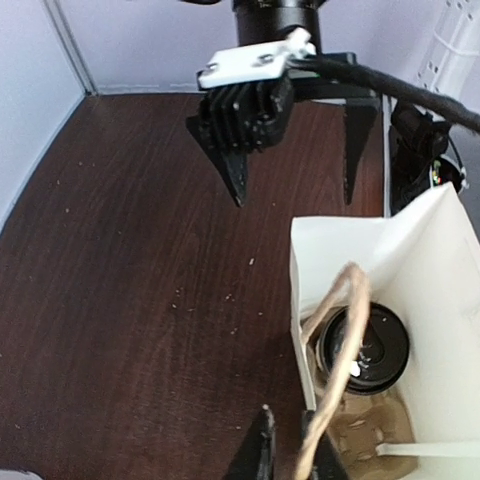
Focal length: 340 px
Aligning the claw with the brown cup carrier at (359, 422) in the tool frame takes 86 millimetres to the right and 246 millimetres down.
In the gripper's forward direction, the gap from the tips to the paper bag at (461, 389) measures 86 millimetres.
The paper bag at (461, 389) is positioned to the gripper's right.
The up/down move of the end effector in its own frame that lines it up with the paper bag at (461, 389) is 91 millimetres down.
